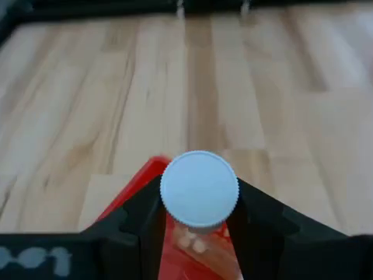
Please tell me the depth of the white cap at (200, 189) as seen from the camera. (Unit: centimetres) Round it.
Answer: The camera sees the white cap at (200, 189) at a depth of 8 centimetres.
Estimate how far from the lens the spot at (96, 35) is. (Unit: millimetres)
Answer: The spot at (96, 35) has a depth from the camera of 455 millimetres.
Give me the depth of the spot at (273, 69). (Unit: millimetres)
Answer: The spot at (273, 69) has a depth from the camera of 357 millimetres.
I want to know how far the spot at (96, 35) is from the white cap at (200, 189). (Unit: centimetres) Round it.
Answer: Measured in 3D, the distance from the spot at (96, 35) to the white cap at (200, 189) is 46 centimetres.
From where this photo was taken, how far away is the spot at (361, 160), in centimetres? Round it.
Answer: The spot at (361, 160) has a depth from the camera of 25 centimetres.
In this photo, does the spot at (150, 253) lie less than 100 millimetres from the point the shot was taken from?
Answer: Yes
